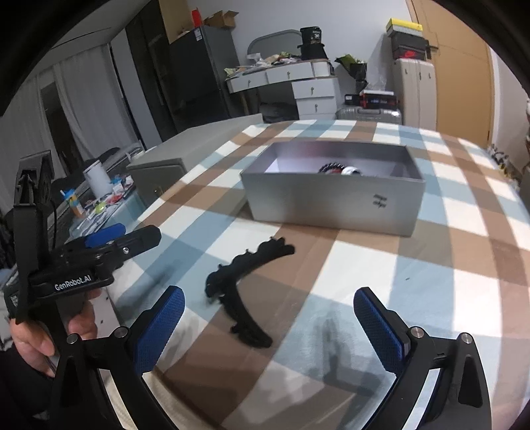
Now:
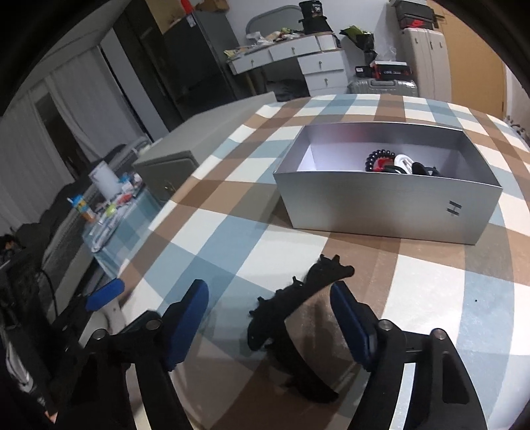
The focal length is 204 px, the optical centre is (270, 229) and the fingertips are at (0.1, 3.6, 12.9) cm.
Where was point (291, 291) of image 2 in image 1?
[242, 259]
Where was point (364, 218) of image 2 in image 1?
[311, 212]
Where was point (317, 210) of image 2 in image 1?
[273, 205]
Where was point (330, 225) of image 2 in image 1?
[283, 218]
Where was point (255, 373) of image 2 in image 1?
[209, 323]
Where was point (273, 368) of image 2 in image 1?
[223, 318]
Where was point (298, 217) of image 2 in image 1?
[258, 211]
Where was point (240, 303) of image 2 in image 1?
[204, 269]
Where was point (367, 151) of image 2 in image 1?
[322, 164]
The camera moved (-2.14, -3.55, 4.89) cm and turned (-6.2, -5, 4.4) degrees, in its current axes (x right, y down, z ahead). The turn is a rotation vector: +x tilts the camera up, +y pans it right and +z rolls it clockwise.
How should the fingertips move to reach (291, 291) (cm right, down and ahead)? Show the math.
Same point in image 1: (242, 259)
Lens distortion: small
With the camera's turn undone = (242, 259) rotated by (6.2, 5, -4.4) degrees = (262, 238)
Parallax in y = 238 - 291 = -53 px
Pixels from centre = 238 - 229 = 9 px
Depth = (focal length · move down - pixels from centre · move ahead) / parallax = (204 · (-3.55) - 9 · 4.89) / (-53) = (-724.2 - 44.01) / (-53) = -768.21 / (-53) = 14.5 cm
Right of the camera ≈ 1.5 cm
Down from the camera ≈ 4.6 cm
Offset = (right, down, depth) - fingertips = (1.5, 4.6, 14.5) - (0.1, 3.6, 12.9) = (1.4, 1.0, 1.6) cm
Between the fingers? maybe
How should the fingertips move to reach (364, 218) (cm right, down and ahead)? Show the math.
Same point in image 1: (311, 212)
Lens distortion: too large to triangulate
Estimated depth ≈ 14.9 cm
Right of the camera ≈ 7.4 cm
Down from the camera ≈ -0.9 cm
Offset = (right, down, depth) - fingertips = (7.4, -0.9, 14.9) - (0.1, 3.6, 12.9) = (7.3, -4.5, 2.0) cm
Between the fingers? no
